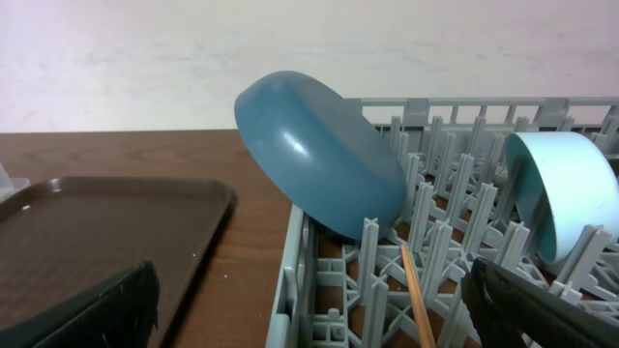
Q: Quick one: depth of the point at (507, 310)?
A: 0.077 m
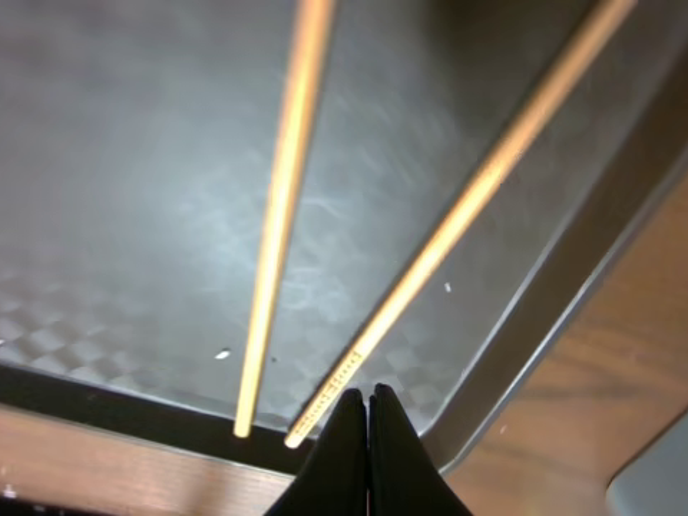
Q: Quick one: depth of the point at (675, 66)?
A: 0.131 m
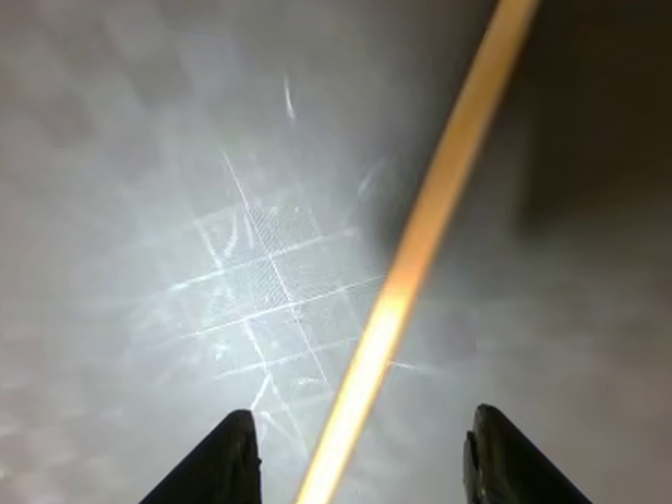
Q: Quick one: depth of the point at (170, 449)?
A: 0.156 m
